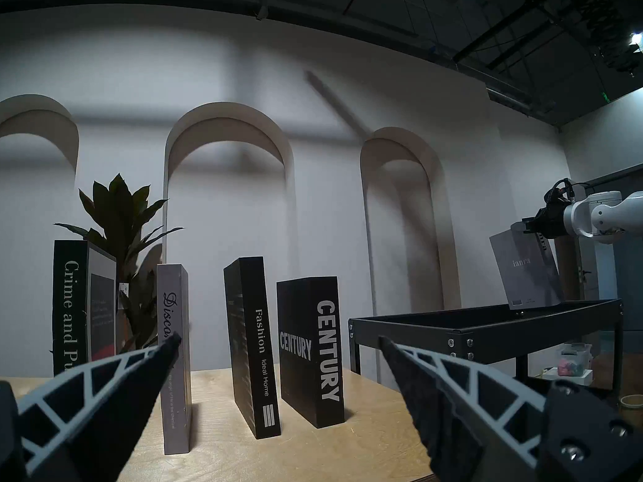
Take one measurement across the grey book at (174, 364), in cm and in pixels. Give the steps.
Actual size: about 23.8 cm
Edge pixels: (171, 264), (177, 453)
Size in the image = sqrt((177 - 171)^2 + (453 - 264)^2) = 189 px
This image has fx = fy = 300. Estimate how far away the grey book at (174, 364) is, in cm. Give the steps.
Distance from the camera = focal length * actual size / size in the image = 300 * 23.8 / 189 = 37.8 cm
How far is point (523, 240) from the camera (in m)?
0.69
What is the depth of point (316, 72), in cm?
208.0
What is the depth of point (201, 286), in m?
1.84
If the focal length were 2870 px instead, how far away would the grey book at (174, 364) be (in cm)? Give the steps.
Distance from the camera = focal length * actual size / size in the image = 2870 * 23.8 / 189 = 361.4 cm
